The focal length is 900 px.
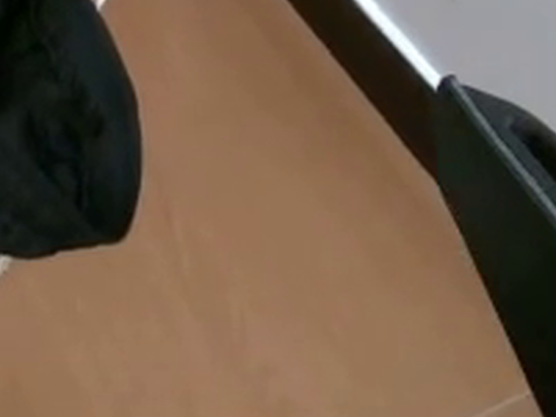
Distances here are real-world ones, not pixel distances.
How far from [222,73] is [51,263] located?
0.35m

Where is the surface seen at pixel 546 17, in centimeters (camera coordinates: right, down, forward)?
(24.1, -18.0, 92.5)

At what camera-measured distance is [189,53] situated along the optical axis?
112.8 cm

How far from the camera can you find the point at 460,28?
3.334 ft

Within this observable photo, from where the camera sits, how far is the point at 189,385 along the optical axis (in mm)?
885

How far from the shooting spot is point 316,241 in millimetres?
1022

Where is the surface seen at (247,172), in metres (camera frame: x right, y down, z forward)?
(-0.036, -0.041, 1.046)

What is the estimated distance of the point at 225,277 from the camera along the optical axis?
37.87 inches

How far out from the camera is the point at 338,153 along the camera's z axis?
110.1 centimetres

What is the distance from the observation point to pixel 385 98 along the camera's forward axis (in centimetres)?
113.6

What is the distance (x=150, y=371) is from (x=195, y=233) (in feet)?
0.55

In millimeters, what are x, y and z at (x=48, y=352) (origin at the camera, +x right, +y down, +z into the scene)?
(-217, 139, 858)

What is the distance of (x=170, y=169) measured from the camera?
1.02 metres

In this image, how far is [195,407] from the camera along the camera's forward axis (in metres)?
0.88
